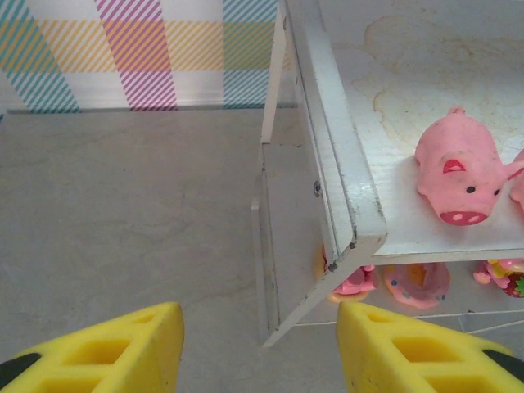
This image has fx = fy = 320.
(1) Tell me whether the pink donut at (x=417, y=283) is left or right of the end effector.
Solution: right
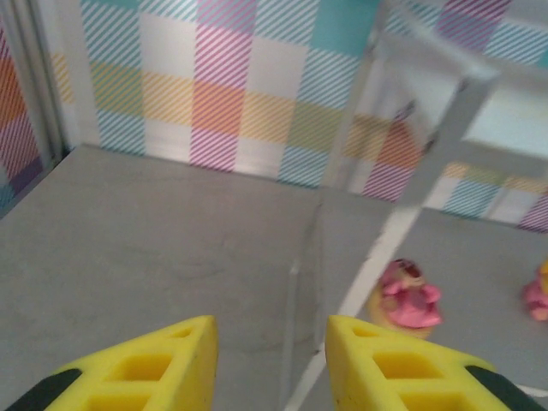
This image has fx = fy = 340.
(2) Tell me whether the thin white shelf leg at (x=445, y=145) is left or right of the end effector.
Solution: right
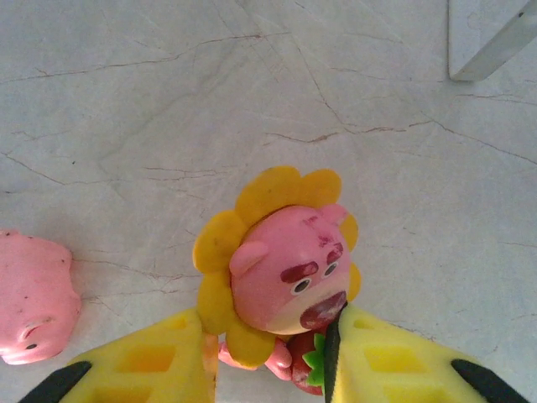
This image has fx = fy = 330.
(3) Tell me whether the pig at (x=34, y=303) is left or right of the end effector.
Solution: left
